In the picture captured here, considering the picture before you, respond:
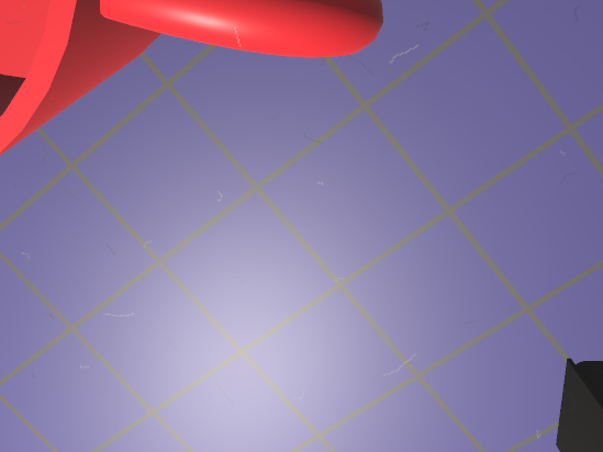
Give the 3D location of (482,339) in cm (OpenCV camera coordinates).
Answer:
(4.1, 2.6, 18.8)

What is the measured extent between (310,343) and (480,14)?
0.273 ft

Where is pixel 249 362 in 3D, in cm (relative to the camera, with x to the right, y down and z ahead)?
(-1.3, 3.3, 19.5)

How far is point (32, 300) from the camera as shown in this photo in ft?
0.630

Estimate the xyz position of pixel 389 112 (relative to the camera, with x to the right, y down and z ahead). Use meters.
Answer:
(0.018, -0.024, 0.170)

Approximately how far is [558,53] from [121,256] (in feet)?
0.343

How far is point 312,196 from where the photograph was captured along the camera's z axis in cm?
17.8

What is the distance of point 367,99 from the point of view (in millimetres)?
169

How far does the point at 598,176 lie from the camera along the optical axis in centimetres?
17.2

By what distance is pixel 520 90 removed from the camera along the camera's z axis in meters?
0.167

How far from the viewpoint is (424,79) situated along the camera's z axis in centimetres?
16.7

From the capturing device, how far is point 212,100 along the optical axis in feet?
0.561

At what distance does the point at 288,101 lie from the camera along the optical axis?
17.0 centimetres

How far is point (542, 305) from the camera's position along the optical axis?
0.605 ft
